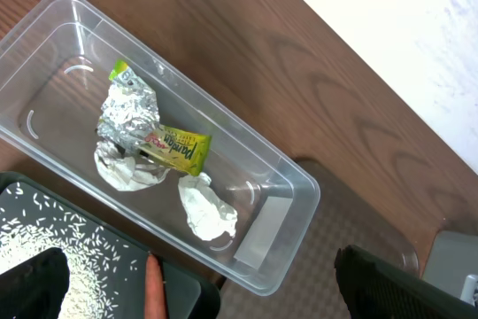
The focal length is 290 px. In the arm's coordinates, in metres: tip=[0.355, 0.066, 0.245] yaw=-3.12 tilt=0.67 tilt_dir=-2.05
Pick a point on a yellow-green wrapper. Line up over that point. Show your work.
Yellow-green wrapper: at (175, 146)
Spot straight below the gripper: (123, 215)
Offset right in the picture ≈ 0.053 m
Offset up in the picture ≈ 0.075 m
Picture right, in the arm's axes = (cos(yaw), sin(yaw)) = (cos(-3.12), sin(-3.12)) = (-1.000, -0.022)
Picture up, in the arm's axes = (-sin(yaw), cos(yaw)) = (0.022, -1.000)
Move = offset right × picture right + offset up × picture up = 0.053 × (-1.000, -0.022) + 0.075 × (0.022, -1.000) = (-0.051, -0.076) m
Target = tip + move = (0.355, 0.066) + (-0.051, -0.076) = (0.304, -0.010) m
Length of the move = √((-0.051)² + (-0.076)²) = 0.092 m
Already lined up (within 0.02 m)? 0.092 ≥ 0.02, so no
